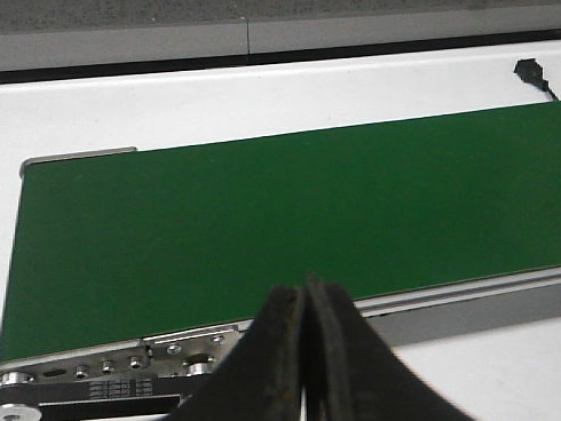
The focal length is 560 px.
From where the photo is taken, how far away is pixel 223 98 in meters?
0.560

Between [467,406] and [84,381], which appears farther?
[467,406]

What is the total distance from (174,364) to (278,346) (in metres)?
0.267

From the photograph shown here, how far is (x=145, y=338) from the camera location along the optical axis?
1.053 feet

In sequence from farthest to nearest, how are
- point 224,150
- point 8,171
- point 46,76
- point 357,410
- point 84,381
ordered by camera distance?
point 46,76 → point 8,171 → point 224,150 → point 84,381 → point 357,410

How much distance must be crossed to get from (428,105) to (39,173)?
363 millimetres

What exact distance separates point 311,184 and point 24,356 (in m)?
0.204

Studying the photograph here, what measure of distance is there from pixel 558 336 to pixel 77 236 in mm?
338

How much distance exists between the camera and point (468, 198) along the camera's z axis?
390mm

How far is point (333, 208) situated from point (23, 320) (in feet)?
0.653

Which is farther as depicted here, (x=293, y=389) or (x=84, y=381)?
(x=84, y=381)

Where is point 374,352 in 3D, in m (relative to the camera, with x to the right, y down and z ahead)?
(0.014, 0.021, 0.082)

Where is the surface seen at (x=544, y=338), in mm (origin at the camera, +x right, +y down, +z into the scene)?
(189, 91, 402)

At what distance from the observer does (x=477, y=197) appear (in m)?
0.391

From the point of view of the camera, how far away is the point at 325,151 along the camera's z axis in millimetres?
418

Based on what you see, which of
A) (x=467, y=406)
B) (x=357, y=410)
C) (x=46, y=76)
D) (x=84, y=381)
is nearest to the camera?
(x=357, y=410)

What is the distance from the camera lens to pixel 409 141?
0.426 meters

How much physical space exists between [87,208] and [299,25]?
303mm

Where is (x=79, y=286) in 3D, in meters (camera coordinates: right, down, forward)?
(-0.119, 0.045, 0.343)

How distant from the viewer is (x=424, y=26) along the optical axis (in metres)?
0.597

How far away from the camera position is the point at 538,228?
1.229 ft

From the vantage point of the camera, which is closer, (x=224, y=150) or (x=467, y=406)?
(x=467, y=406)

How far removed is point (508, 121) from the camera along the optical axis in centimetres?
44.2
